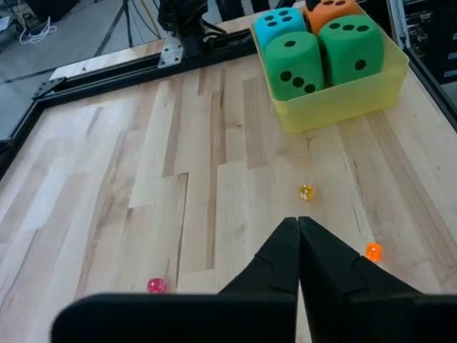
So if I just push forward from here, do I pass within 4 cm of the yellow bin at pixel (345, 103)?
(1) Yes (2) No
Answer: 2
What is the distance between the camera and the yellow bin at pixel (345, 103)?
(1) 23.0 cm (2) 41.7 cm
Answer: 2
